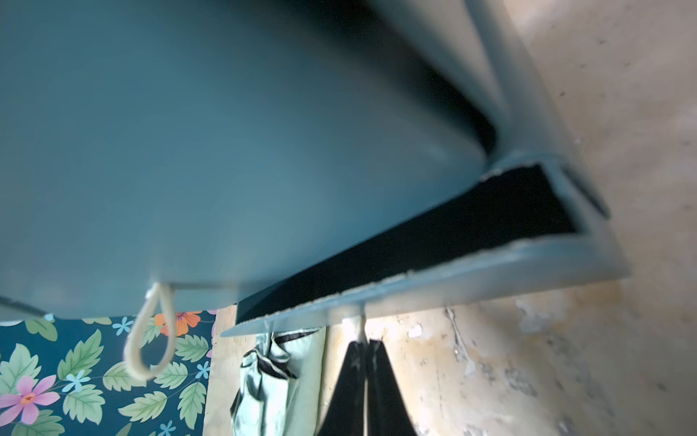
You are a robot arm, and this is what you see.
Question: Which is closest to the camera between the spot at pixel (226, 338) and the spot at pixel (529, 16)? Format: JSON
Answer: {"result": "spot at pixel (529, 16)"}

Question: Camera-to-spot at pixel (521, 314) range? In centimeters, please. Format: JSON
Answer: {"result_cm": 9.7}

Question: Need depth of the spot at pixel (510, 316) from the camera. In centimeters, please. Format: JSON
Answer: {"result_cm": 9.9}

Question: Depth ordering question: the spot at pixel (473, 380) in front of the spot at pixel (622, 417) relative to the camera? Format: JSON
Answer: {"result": false}

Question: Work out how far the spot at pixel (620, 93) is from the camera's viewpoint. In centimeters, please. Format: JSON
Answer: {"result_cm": 8.5}

